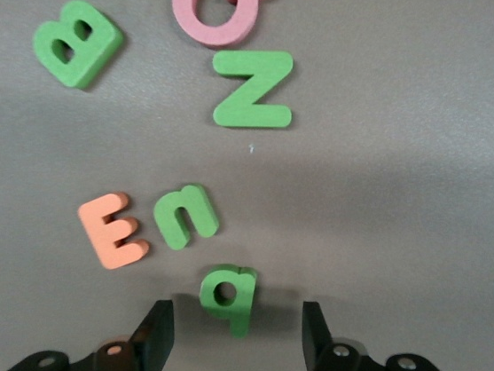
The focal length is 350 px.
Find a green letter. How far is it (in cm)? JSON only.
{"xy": [268, 67], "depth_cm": 13.7}
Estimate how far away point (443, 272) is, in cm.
15.9
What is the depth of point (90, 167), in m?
0.15
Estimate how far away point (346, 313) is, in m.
0.16
